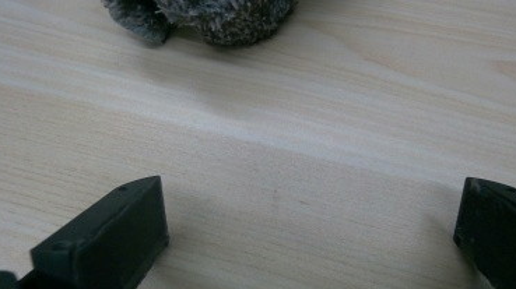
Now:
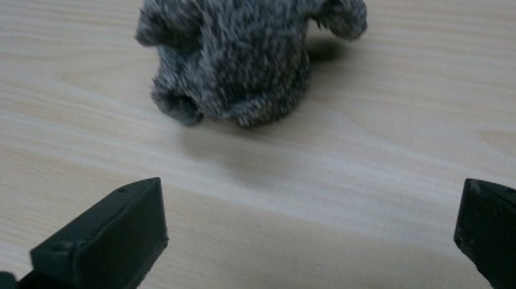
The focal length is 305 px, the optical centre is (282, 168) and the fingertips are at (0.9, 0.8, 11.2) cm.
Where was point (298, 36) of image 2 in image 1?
out of view
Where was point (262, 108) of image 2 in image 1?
[239, 10]
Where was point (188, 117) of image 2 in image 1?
[149, 32]
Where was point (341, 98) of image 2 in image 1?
[334, 23]
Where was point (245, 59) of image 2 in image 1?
out of view
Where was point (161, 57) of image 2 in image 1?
out of view
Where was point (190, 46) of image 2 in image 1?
out of view
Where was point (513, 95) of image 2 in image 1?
out of view
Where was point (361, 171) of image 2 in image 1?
[357, 98]
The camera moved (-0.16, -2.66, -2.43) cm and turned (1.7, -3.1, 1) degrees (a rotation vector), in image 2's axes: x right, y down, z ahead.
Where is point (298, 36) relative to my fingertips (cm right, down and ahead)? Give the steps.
Same point in image 1: out of view, so can't triangulate
Estimated depth ≈ 12.1 cm
Right of the camera = (x - centre x) · depth / focal length = (298 - 282) · 12.1 / 305 = 0.6 cm
Down from the camera = (y - centre y) · depth / focal length = (36 - 168) · 12.1 / 305 = -5.2 cm
From the fingertips = (right, down, depth) - fingertips = (0.6, -5.2, 12.1) - (0.9, 0.8, 11.2) = (-0.3, -6.0, 0.9) cm
Is that point where the fingertips would close? no
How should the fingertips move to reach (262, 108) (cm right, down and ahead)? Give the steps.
Same point in image 1: (239, 10)
Lens distortion: small
Corrected for the turn = (239, 10) rotated by (-1.7, 3.1, -1) degrees = (254, 23)
Parallax in y = 23 - 108 = -85 px
Pixels from centre = 23 - 168 = -145 px
Depth = (focal length · move down - pixels from centre · move ahead) / parallax = (305 · (-2.66) - (-145) · (-2.43)) / (-85) = (-811.3 - 352.35) / (-85) = -1163.65 / (-85) = 13.7 cm
Right of the camera = (x - centre x) · depth / focal length = (262 - 282) · 13.7 / 305 = -0.9 cm
Down from the camera = (y - centre y) · depth / focal length = (108 - 168) · 13.7 / 305 = -2.7 cm
From the fingertips = (right, down, depth) - fingertips = (-0.9, -2.7, 13.7) - (0.9, 0.8, 11.2) = (-1.8, -3.5, 2.5) cm
Is that point where the fingertips would close? no
